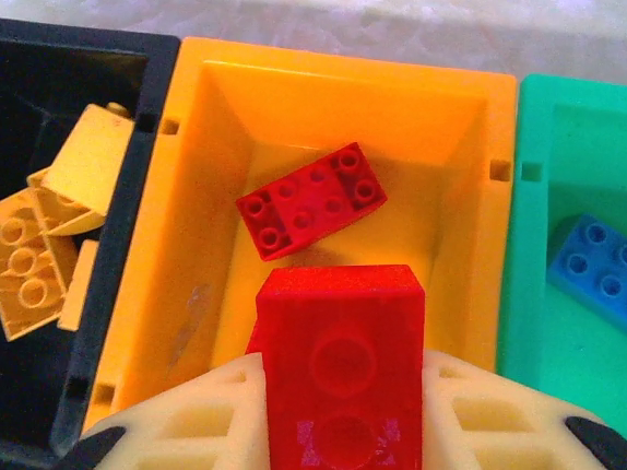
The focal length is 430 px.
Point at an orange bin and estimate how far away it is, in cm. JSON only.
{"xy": [343, 71], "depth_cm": 14.7}
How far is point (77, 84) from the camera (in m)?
0.187
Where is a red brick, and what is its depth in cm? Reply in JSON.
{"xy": [341, 350], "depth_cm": 6.9}
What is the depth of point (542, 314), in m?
0.127
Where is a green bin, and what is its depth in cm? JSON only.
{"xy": [594, 97], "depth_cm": 14.0}
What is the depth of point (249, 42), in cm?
23.9
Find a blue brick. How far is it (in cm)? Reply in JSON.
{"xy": [616, 279], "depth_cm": 18.0}
